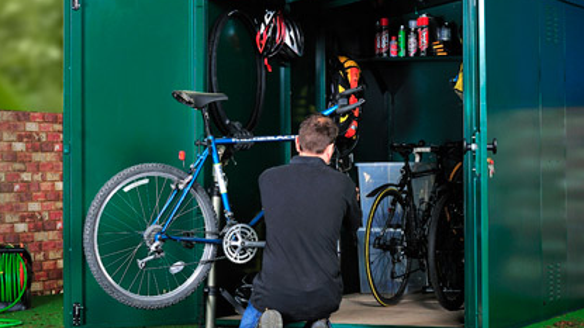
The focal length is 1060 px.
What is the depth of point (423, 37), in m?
7.93
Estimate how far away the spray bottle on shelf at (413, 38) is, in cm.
799.6
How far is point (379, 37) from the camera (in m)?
8.21
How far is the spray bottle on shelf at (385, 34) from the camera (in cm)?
816.4
